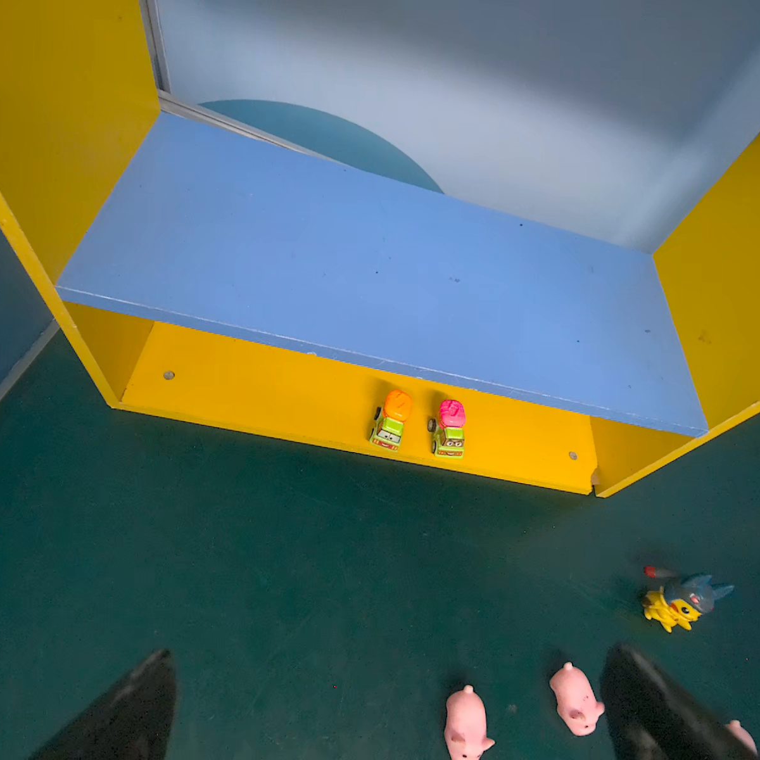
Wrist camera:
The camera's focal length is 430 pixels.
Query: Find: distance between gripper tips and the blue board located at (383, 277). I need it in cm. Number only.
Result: 29
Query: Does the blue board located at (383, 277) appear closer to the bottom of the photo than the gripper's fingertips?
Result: no
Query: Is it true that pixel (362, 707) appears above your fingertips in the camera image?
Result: no
